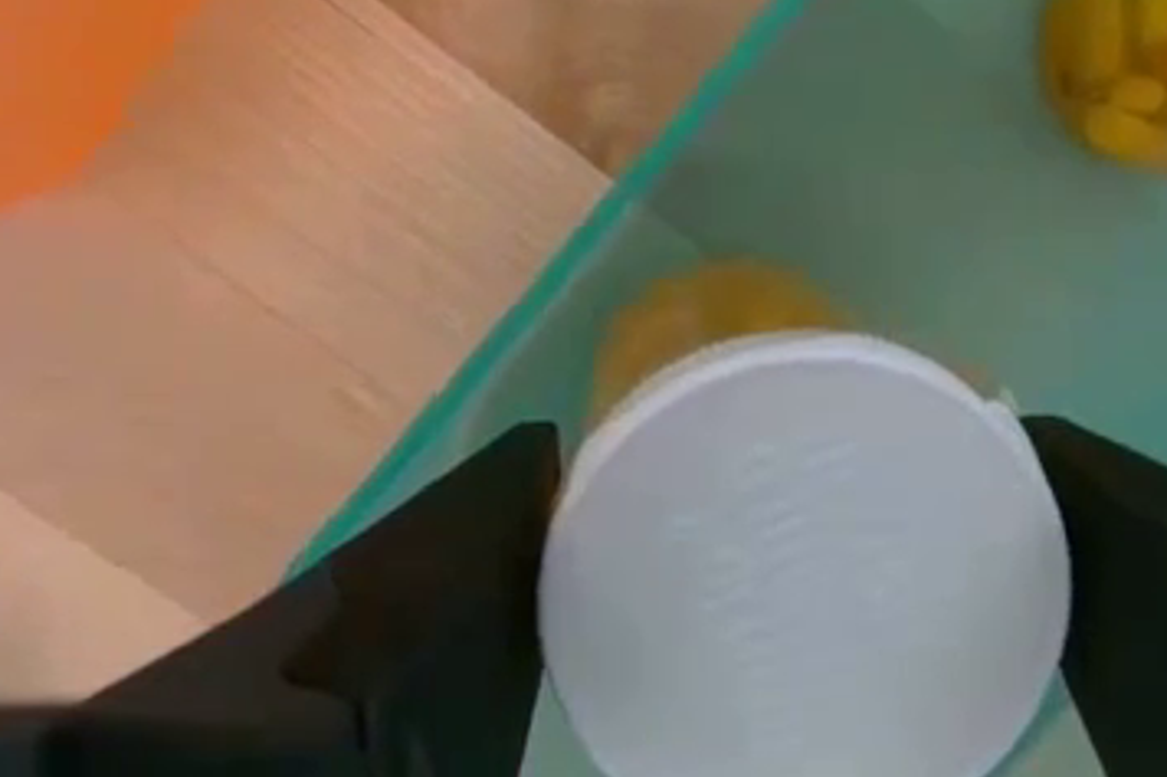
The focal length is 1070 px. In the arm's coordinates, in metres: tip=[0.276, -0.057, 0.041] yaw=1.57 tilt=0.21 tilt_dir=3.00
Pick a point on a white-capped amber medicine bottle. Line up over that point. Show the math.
White-capped amber medicine bottle: pixel (804, 585)
Spot straight below the gripper: (800, 472)
Error right in the picture ≈ -0.003 m
Error up in the picture ≈ 0.002 m
Picture right, in the arm's axes = (cos(yaw), sin(yaw)) = (cos(1.57), sin(1.57)) = (0.001, 1.000)
Picture up, in the arm's axes = (-sin(yaw), cos(yaw)) = (-1.000, 0.001)
Move = error right · picture right + error up · picture up = -0.003 · (0.001, 1.000) + 0.002 · (-1.000, 0.001) = (-0.002, -0.003) m
Goal = tip + move = (0.276, -0.057) + (-0.002, -0.003) = (0.274, -0.060) m
Distance to move = √((-0.002)² + (-0.003)²) = 0.004 m
Lined up before moving (within 0.02 m)? 0.004 < 0.02, so yes
